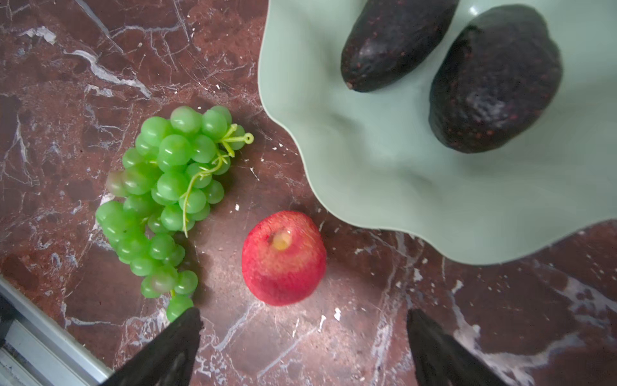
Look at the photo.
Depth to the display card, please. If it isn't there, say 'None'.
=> None
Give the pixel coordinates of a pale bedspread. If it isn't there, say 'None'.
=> None
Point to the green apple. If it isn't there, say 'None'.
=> None
Need depth of the red apple from the camera. If it isn't there, say 'None'.
=> About 13.2 centimeters from the camera.
Estimate the distance between the camera and the pale green fruit bowl at pixel 400,174. If it isn't there, say 'None'.
=> Its depth is about 16.2 centimeters.
Give a pixel on the green grapes, and its distance along the optical axis in cm. If it isn't there, say 'None'.
=> 167,194, 14.3 centimeters
Would you say the spot at 118,80 or the spot at 443,286 is farther from the camera?
=> The spot at 118,80, it's more distant.
